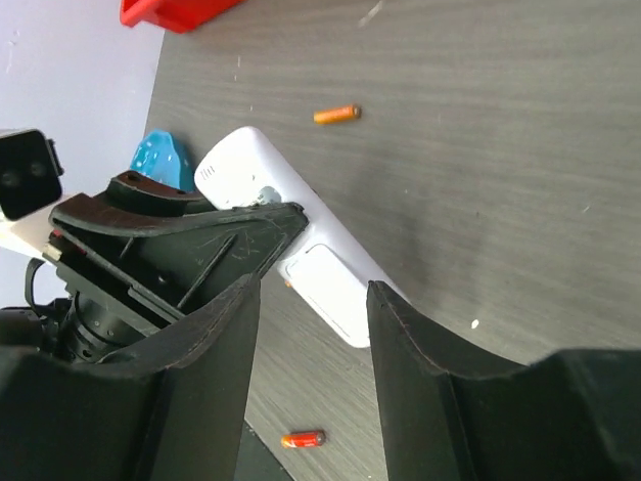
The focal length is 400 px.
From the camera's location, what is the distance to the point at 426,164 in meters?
0.260

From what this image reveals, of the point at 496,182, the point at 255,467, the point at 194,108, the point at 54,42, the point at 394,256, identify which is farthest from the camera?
the point at 54,42

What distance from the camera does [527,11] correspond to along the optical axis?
0.723 ft

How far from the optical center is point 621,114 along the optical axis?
187 mm

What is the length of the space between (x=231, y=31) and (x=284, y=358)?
35.9cm

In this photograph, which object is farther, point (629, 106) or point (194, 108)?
point (194, 108)

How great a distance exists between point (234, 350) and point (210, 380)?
2.3 cm

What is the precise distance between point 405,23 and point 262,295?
0.830ft

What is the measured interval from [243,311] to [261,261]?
0.083 m

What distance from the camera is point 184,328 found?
0.305 ft

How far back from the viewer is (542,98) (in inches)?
8.36

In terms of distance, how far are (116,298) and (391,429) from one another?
159 millimetres

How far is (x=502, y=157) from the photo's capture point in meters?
0.225

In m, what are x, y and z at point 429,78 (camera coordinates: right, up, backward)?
(0.072, 0.107, -0.262)

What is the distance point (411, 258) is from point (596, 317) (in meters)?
0.106

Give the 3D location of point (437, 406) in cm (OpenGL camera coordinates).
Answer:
(1.8, -2.6, -6.3)

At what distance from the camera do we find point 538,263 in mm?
209

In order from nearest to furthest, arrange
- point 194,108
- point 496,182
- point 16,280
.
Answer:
1. point 496,182
2. point 194,108
3. point 16,280

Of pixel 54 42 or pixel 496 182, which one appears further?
pixel 54 42

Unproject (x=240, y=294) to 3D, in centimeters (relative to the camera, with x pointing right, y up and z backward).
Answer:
(-2.4, -1.6, -12.1)

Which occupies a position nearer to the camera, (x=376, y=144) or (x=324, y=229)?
(x=324, y=229)

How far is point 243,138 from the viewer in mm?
193

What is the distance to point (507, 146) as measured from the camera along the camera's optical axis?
22.4 cm
